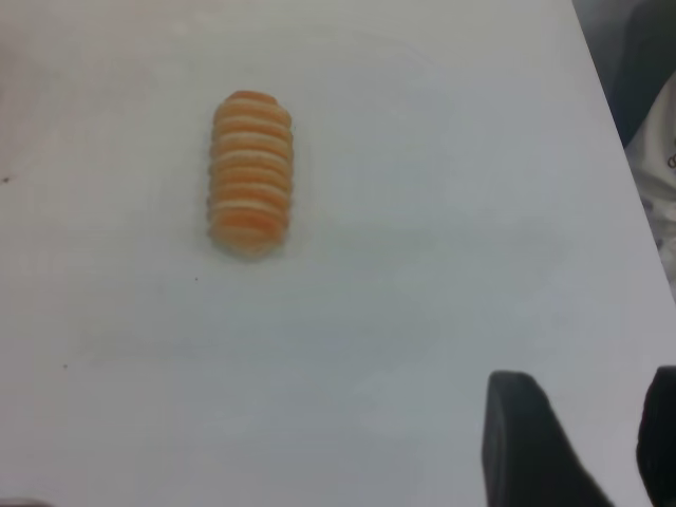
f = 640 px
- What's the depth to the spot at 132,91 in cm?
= 56.5
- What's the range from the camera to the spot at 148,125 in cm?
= 54.7
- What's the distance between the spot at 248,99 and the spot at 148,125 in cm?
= 9.4
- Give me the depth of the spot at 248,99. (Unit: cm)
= 51.8
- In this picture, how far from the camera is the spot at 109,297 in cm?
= 46.4
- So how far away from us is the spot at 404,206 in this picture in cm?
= 52.0
